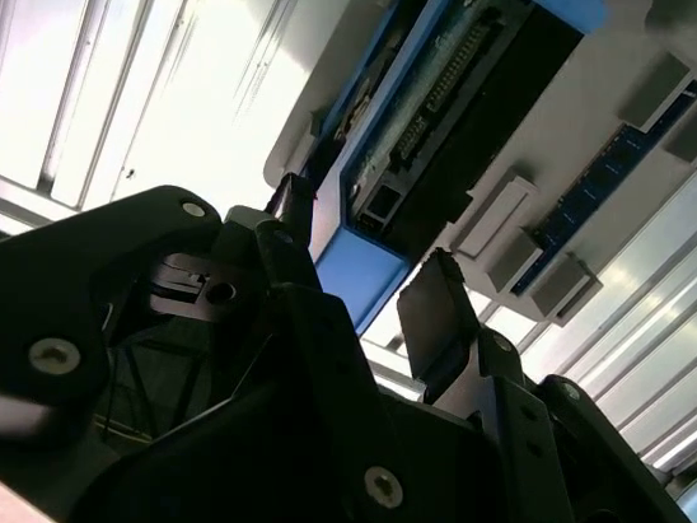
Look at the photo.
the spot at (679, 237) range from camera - 32 cm.
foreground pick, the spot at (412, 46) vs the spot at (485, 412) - The spot at (485, 412).
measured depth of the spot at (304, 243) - 12 cm.
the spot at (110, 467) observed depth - 6 cm.
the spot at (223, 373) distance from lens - 10 cm.
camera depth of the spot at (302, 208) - 14 cm.
